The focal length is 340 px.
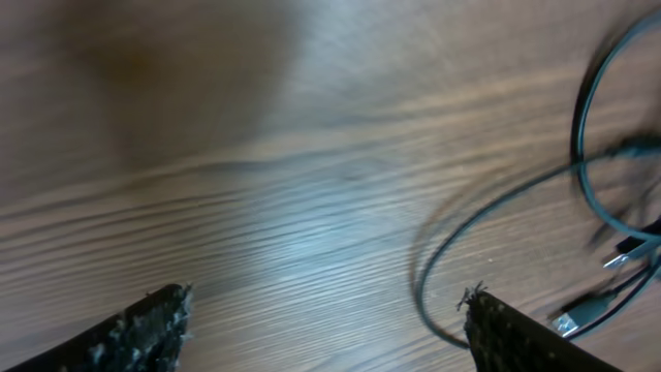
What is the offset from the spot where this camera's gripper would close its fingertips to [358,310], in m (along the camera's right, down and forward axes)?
(0.019, 0.046, 0.122)

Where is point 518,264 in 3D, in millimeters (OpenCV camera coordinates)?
(125, 52, 223)

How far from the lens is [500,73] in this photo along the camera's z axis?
0.523ft

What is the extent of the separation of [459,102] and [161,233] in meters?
0.161

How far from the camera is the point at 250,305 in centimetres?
19.9

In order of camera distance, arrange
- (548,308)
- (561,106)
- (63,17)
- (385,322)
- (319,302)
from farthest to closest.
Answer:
(548,308), (385,322), (319,302), (561,106), (63,17)

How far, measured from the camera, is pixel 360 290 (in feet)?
0.687

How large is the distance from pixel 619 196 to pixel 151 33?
0.272 m

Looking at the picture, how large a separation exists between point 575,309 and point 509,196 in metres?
0.130

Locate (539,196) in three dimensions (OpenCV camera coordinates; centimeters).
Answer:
(12.4, 0.6, 19.9)

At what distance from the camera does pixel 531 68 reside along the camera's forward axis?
0.161 m

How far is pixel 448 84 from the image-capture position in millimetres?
157

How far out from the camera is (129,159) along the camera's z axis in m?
0.148

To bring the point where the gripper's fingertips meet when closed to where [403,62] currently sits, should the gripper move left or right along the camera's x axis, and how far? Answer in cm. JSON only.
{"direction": "right", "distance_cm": 3.3}

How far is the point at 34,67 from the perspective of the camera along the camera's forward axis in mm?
126

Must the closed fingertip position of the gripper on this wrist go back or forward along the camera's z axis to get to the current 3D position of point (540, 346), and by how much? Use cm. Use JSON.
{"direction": "back", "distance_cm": 3.1}

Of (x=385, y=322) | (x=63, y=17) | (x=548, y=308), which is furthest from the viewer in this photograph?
(x=548, y=308)

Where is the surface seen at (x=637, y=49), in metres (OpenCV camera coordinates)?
(0.152, -0.068, 0.166)

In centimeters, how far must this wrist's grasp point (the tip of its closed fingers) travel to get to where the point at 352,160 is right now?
8.6

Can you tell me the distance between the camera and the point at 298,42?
0.454 feet

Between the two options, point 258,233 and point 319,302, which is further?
point 319,302

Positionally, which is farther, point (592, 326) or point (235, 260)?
point (592, 326)

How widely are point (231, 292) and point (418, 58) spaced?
159mm

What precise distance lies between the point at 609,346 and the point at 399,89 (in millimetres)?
316

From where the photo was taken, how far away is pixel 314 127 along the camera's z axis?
156 millimetres

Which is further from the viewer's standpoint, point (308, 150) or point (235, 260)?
point (235, 260)

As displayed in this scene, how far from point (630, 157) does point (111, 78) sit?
0.274 metres
